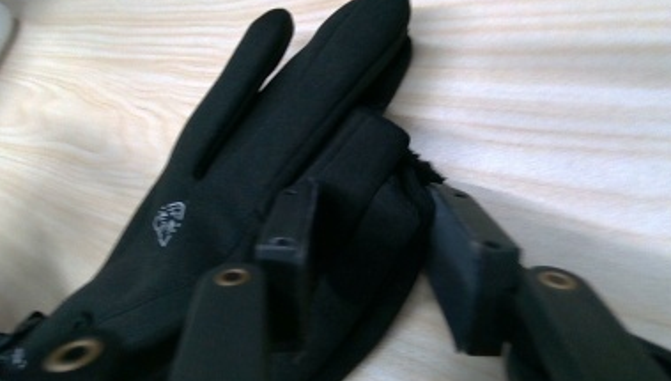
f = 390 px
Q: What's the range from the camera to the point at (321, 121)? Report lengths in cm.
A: 10.5 cm
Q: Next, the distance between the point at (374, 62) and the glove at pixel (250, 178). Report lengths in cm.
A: 4.8 cm
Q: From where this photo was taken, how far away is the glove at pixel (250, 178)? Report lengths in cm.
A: 11.3 cm
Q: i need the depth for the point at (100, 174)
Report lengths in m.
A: 0.205 m
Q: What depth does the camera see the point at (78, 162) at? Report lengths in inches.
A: 8.6 in
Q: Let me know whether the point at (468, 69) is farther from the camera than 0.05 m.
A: yes
